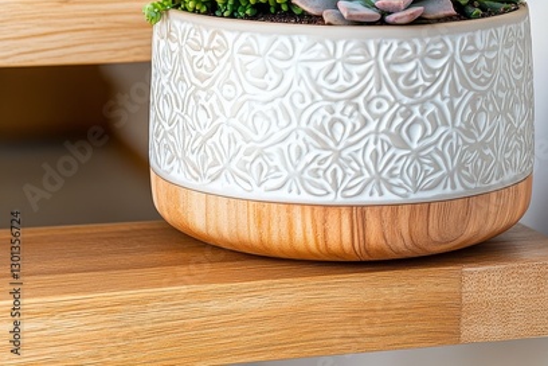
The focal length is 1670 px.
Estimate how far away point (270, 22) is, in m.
0.797
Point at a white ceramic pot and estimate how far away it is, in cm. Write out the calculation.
Pixel: (341, 132)
Endpoints: (151, 132), (532, 135)
Span in the image = sqrt((532 - 151)**2 + (135 - 132)**2) = 381 px
True span ~ 18.3 cm
Depth = focal length * true span / span in the image = 1670 * 18.3 / 381 = 80.2 cm
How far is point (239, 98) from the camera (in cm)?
80.1
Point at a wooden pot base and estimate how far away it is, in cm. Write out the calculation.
Pixel: (340, 222)
Endpoints: (163, 217), (515, 222)
Span in the image = sqrt((515 - 163)**2 + (222 - 217)**2) = 352 px
True span ~ 17.1 cm
Depth = focal length * true span / span in the image = 1670 * 17.1 / 352 = 81.1 cm
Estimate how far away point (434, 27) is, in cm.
79.3
